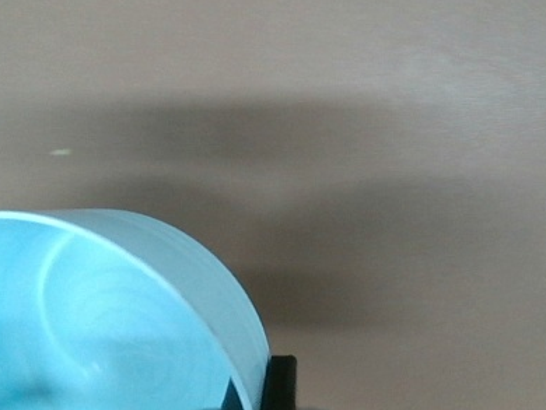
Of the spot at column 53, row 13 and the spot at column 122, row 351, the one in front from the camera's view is the spot at column 122, row 351.
